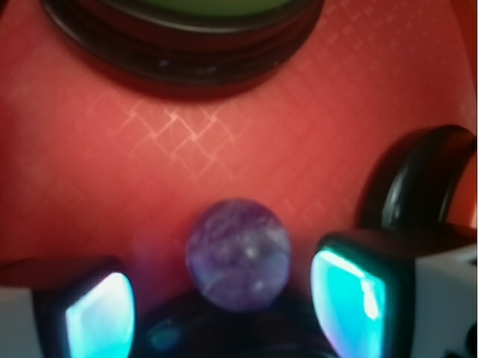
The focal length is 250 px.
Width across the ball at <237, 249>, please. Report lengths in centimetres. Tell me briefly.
Best guess: 2.4cm.
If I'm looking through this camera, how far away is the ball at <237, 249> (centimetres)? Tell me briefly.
About 5.1cm.
